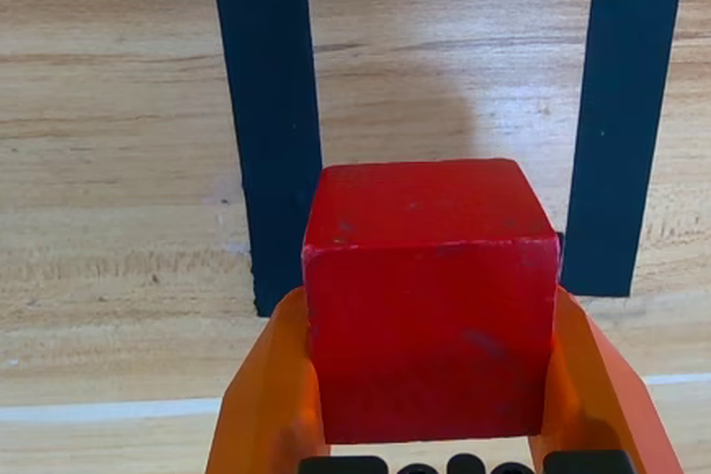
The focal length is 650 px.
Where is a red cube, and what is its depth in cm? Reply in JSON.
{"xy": [433, 257], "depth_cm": 10.0}
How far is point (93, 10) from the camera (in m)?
0.139
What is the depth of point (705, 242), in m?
0.170
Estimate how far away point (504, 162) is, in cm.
12.5
